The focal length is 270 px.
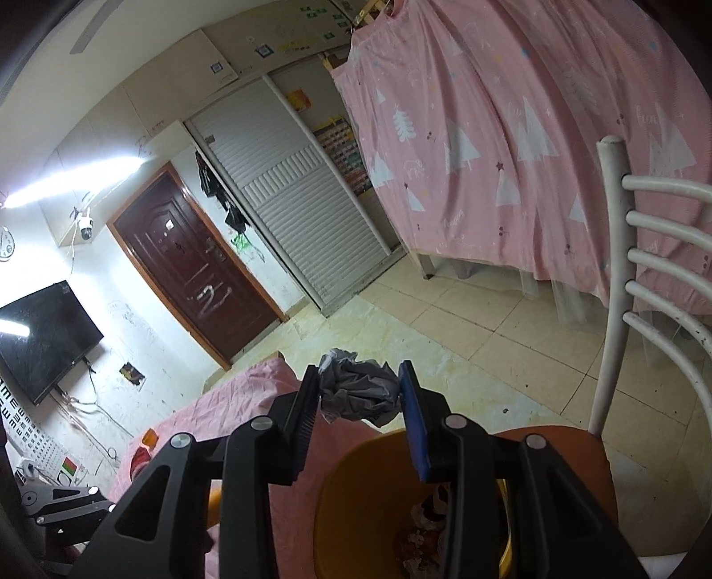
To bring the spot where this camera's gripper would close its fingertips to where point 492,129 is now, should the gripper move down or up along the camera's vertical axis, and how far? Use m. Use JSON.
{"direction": "up", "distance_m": 0.673}

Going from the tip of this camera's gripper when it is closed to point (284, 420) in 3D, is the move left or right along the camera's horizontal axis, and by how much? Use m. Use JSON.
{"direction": "left", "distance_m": 0.026}

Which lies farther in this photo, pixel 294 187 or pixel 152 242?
pixel 152 242

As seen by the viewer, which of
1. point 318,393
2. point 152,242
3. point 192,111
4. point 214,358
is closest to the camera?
point 318,393

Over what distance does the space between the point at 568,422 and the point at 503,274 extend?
0.920 meters

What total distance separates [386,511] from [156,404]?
205.6 centimetres

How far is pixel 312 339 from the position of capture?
2096mm

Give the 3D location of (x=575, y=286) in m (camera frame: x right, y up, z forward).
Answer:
(0.774, 0.065, 0.744)

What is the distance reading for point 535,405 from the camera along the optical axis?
763 mm

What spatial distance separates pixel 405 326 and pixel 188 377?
2187 millimetres

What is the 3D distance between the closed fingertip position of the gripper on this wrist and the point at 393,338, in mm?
1444

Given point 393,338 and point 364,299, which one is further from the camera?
point 364,299

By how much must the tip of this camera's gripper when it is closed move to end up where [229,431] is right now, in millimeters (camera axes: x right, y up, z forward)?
(-157, -118, 153)

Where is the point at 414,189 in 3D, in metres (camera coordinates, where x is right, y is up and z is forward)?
(0.292, 0.595, 1.315)

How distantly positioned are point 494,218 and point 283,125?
66.43 inches

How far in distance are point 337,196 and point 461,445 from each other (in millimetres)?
2157

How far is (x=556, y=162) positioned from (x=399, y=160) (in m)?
0.837

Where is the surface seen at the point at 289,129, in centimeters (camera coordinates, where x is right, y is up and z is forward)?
(-52.1, 134.3, 174.2)

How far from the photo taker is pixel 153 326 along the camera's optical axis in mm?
2184

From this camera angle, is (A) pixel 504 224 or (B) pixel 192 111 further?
(B) pixel 192 111

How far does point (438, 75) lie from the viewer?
750 millimetres

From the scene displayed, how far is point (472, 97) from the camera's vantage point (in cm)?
72.5

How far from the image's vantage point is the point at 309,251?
2.055m

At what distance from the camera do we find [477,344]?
1.153 metres

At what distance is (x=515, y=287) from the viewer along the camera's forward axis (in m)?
1.243

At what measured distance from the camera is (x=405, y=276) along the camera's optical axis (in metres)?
2.053

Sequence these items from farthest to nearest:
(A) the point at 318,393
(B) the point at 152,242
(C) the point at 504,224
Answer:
(B) the point at 152,242
(C) the point at 504,224
(A) the point at 318,393
